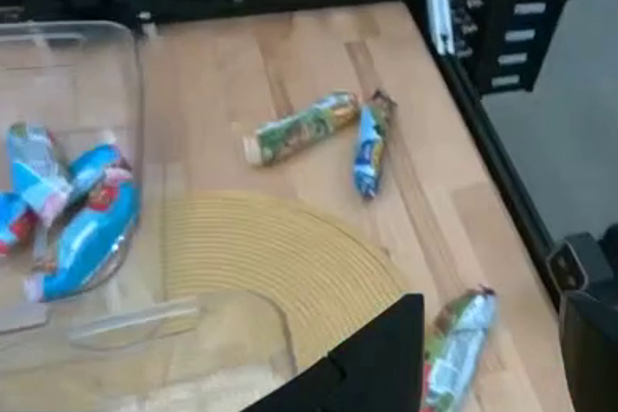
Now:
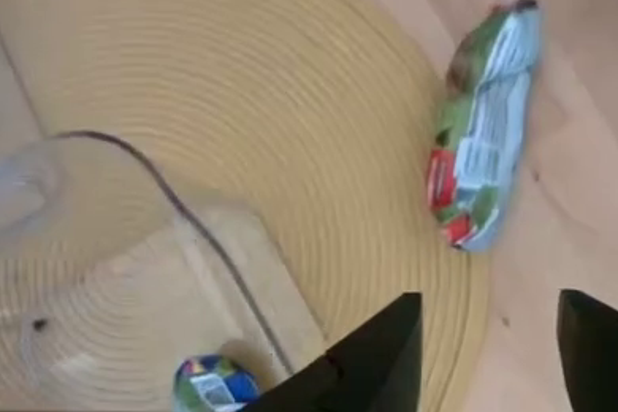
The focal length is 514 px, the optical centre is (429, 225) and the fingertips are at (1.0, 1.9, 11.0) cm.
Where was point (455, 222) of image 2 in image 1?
[423, 410]
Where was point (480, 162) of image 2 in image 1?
[446, 377]
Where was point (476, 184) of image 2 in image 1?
[440, 389]
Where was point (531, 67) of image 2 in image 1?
[486, 329]
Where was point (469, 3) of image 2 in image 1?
[455, 285]
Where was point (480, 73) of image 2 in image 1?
[455, 324]
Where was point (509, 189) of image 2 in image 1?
[460, 399]
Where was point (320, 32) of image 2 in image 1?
[362, 276]
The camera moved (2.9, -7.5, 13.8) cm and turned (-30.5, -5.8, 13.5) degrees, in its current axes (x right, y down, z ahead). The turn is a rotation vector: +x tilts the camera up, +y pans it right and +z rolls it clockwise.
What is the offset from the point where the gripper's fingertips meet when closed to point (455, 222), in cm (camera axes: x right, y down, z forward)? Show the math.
Same point in image 1: (423, 410)
Lens distortion: small
With the camera's turn undone = (423, 410) rotated by (30.5, 5.8, -13.5) degrees = (485, 121)
Parallax in y = 121 − 222 = -101 px
Pixels from centre = 121 − 225 = -104 px
Depth = (focal length × move down − pixels from centre × move ahead) ÷ parallax = (514 × (-7.5) − (-104) × 13.8) ÷ (-101) = (-3855 − (-1435.2)) ÷ (-101) = -2419.8 ÷ (-101) = 24.0 cm
Right of the camera = (x − centre x) × depth ÷ focal length = (455 − 429) × 24.0 ÷ 514 = 1.2 cm
Down from the camera = (y − centre y) × depth ÷ focal length = (222 − 225) × 24.0 ÷ 514 = -0.1 cm
From the fingertips = (right, down, depth) − fingertips = (1.2, -0.1, 24.0) − (1.0, 1.9, 11.0) = (0.2, -2.0, 13.0) cm
Is that point where the fingertips would close? no
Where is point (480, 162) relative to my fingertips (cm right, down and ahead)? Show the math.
Same point in image 1: (446, 377)
Lens distortion: small
With the camera's turn undone = (446, 377) rotated by (30.5, 5.8, -13.5) degrees = (501, 84)
Parallax in y = 84 − 162 = -78 px
Pixels from centre = 84 − 225 = -141 px
Depth = (focal length × move down − pixels from centre × move ahead) ÷ parallax = (514 × (-7.5) − (-141) × 13.8) ÷ (-78) = (-3855 − (-1945.8)) ÷ (-78) = -1909.2 ÷ (-78) = 24.5 cm
Right of the camera = (x − centre x) × depth ÷ focal length = (480 − 429) × 24.5 ÷ 514 = 2.4 cm
Down from the camera = (y − centre y) × depth ÷ focal length = (162 − 225) × 24.5 ÷ 514 = -3.0 cm
From the fingertips = (right, down, depth) − fingertips = (2.4, -3.0, 24.5) − (1.0, 1.9, 11.0) = (1.4, -4.9, 13.5) cm
Is that point where the fingertips would close? no
